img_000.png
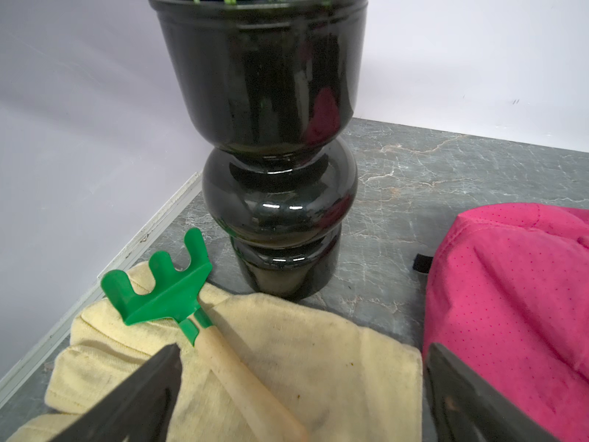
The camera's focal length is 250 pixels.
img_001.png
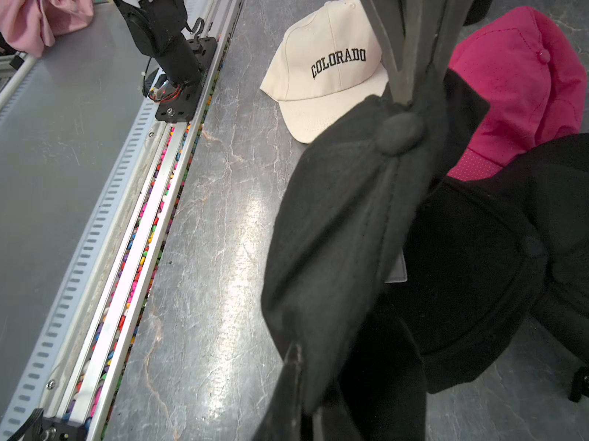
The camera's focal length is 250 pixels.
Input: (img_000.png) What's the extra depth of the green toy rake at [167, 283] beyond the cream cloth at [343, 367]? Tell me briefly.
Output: Something like 0.036 meters.
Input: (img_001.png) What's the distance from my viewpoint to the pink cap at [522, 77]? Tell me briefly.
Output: Around 0.266 meters.
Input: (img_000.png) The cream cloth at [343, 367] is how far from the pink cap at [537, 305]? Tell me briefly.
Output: 0.119 meters or so.
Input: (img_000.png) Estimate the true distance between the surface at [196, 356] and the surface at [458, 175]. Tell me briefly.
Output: approx 0.333 meters
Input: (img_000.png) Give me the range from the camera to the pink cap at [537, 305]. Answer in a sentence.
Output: The camera is 0.140 meters from the pink cap at [537, 305].
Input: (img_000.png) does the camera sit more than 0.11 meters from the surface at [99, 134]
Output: yes
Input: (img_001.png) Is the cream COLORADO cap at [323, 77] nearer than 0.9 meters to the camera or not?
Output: yes
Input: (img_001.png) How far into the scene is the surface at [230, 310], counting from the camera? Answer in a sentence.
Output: Its depth is about 0.305 meters.
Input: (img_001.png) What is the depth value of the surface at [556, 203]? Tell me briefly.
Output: About 0.189 meters from the camera.
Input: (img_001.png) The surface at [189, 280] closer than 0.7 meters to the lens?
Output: yes
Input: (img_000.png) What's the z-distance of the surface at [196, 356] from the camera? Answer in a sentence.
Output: The camera is 0.176 meters from the surface at [196, 356].
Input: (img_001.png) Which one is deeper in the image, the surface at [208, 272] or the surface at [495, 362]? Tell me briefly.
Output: The surface at [208, 272], I'd say.
